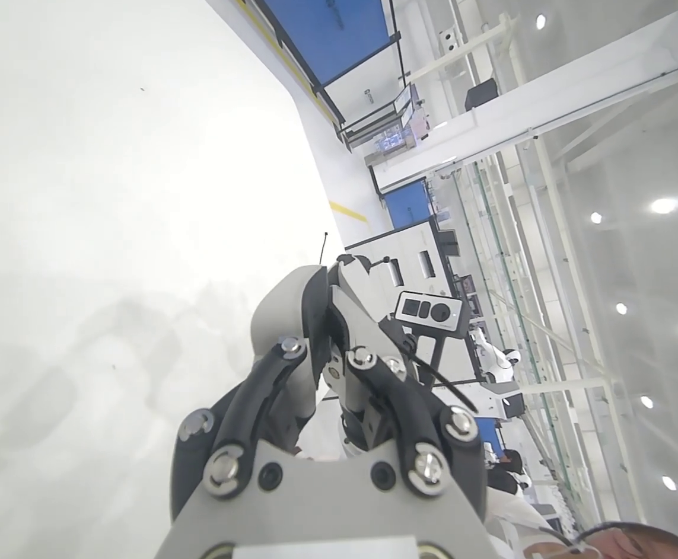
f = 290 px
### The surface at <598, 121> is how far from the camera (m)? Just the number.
3.07

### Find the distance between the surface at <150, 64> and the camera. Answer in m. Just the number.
0.25

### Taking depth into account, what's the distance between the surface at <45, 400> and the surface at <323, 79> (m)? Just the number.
2.98

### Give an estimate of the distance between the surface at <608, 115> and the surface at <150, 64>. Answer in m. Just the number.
4.34

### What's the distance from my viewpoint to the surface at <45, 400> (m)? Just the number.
0.12

